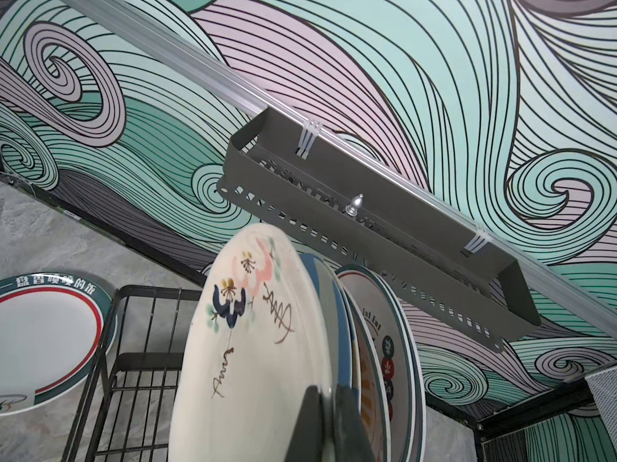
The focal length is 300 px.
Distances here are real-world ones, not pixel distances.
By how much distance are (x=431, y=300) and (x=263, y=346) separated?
0.228m

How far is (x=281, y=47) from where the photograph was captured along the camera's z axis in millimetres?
372

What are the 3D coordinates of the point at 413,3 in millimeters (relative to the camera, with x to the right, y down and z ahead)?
(113, -227, 313)

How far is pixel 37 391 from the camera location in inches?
16.52

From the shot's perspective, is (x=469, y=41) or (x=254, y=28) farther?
(x=254, y=28)

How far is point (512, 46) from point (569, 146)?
0.137 m

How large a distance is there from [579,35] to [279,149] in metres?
0.346

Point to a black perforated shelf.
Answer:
(373,229)

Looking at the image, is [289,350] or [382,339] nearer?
[289,350]

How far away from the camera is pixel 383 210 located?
0.418 metres

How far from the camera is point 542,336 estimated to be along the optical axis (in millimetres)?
514

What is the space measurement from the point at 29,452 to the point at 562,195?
2.433 ft

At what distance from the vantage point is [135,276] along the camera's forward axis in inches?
22.82

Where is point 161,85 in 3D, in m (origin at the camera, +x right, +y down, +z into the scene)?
(-0.212, -0.197, 0.444)

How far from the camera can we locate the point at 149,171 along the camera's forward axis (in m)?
0.538

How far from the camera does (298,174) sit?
412 millimetres

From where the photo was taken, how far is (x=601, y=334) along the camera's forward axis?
47.4cm

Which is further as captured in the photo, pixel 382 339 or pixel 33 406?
pixel 33 406

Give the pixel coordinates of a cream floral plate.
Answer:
[240,361]
